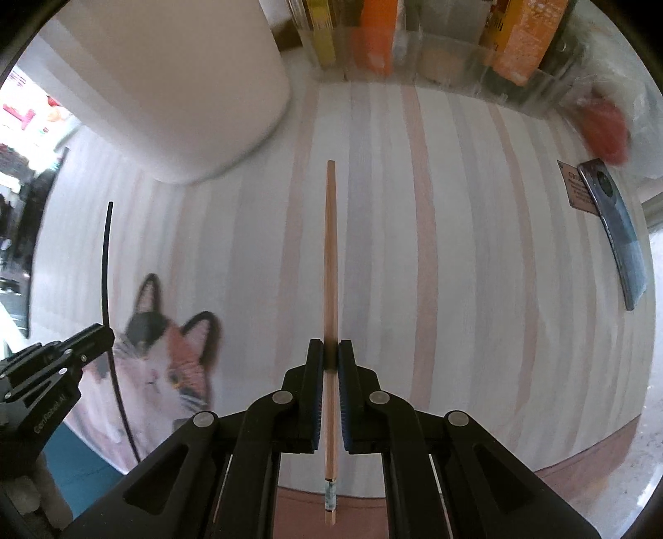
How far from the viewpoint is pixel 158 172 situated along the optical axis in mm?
169

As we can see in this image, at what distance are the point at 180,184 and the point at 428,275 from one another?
227 mm

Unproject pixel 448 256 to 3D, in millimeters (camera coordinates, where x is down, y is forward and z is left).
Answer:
(-17, 160, -80)

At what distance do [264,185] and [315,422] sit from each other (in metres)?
0.171

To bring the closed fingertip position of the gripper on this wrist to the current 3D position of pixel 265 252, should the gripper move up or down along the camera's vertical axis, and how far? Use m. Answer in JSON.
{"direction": "up", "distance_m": 0.058}

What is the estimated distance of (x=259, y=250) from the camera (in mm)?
177

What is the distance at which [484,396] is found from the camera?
0.474ft

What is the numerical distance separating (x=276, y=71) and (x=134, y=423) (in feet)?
1.128

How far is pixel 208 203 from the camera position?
0.619 feet

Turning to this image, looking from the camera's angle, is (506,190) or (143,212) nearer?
(506,190)

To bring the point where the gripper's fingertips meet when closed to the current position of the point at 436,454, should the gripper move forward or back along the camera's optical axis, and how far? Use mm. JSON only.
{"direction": "back", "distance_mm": 70}

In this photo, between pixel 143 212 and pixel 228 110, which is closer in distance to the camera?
pixel 228 110

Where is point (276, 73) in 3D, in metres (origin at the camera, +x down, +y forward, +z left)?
(-0.151, 0.135, 0.040)

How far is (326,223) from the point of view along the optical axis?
0.555 feet

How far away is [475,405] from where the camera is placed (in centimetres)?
14.5

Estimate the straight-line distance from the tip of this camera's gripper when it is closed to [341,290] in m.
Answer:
0.049

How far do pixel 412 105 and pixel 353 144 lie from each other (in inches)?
2.89

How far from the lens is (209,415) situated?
0.064 metres

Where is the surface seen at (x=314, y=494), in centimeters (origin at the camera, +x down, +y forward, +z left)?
(16.7, 14.9, 1.4)

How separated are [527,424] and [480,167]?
0.212 meters

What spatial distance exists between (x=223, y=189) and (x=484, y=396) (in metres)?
0.257

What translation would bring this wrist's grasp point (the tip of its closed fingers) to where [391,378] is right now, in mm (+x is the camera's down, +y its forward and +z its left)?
(26, 26, -38)

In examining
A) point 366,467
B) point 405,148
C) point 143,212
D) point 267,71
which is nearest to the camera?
point 267,71

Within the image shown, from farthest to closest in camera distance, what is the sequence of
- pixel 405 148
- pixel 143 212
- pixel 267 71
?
pixel 143 212 → pixel 405 148 → pixel 267 71

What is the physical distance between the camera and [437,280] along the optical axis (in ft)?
0.523

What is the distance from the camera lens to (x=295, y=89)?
0.193 meters
